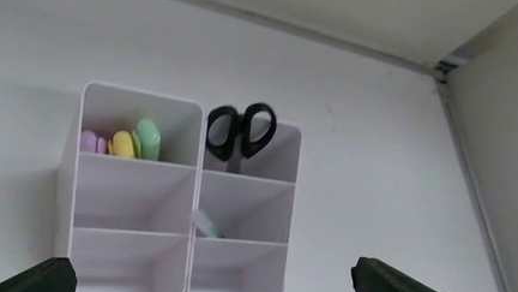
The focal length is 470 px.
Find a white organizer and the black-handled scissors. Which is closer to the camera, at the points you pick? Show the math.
White organizer: pixel (126, 233), depth ≈ 35.4 cm
Black-handled scissors: pixel (241, 124), depth ≈ 39.4 cm
Comparison: 35.4 < 39.4
Closer to the camera: white organizer
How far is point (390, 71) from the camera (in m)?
0.760
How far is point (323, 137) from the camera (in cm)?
62.8
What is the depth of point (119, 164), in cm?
35.5
